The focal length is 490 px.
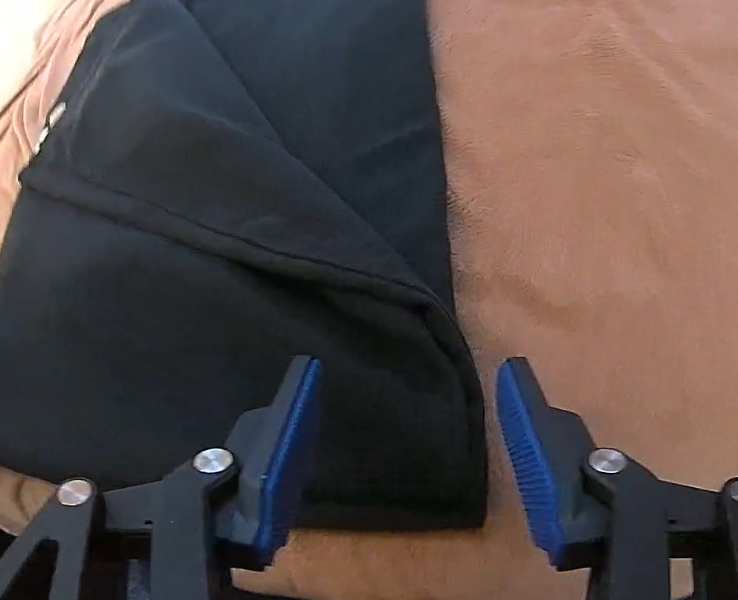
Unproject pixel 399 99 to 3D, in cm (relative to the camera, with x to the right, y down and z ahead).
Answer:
(1.3, -9.2, 21.1)

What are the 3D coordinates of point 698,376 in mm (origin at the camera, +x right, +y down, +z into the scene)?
(113, 30, 139)

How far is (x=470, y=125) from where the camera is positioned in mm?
196

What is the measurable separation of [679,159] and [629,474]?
0.489 ft

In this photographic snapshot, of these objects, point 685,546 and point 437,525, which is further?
point 437,525

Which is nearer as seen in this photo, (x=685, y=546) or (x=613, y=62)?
(x=685, y=546)

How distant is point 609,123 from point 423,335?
4.59 inches

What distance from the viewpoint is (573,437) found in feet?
0.283

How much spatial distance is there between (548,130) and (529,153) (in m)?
0.014

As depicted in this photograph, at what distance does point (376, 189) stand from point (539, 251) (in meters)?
0.072

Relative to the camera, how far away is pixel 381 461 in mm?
161

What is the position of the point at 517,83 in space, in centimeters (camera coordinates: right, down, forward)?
(6.6, -9.6, 19.5)

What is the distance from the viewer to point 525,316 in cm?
16.6

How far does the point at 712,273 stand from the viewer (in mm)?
148

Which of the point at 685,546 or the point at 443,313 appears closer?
the point at 685,546

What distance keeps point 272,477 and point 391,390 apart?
9.0 cm

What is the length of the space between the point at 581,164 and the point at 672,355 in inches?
3.25

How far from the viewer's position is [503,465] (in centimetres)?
15.4

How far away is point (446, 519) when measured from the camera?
152 mm

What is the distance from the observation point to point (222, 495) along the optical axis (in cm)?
7.8

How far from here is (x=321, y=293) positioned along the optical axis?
0.183 metres
